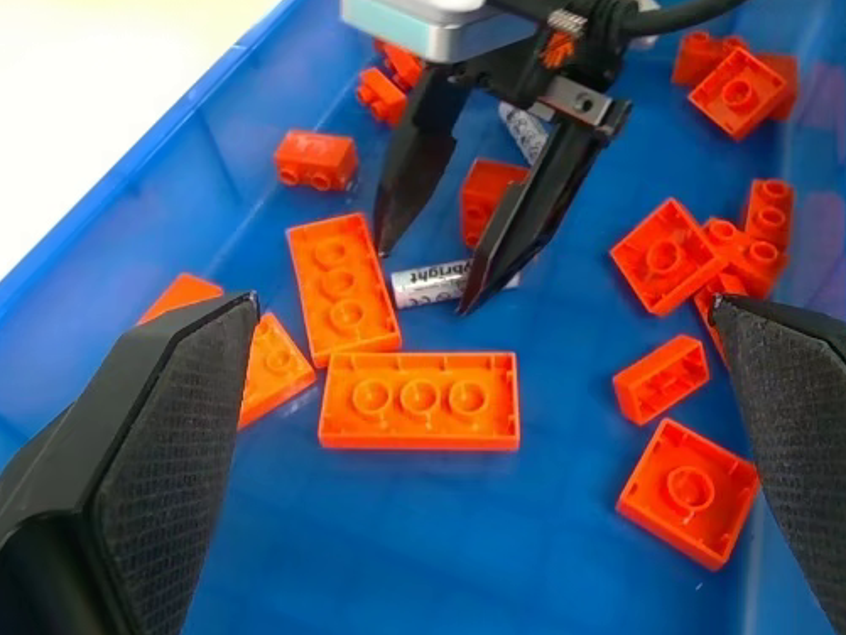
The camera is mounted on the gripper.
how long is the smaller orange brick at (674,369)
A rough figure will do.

3 cm

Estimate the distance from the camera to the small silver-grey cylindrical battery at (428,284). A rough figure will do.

24 cm

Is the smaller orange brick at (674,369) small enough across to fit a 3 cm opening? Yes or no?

yes

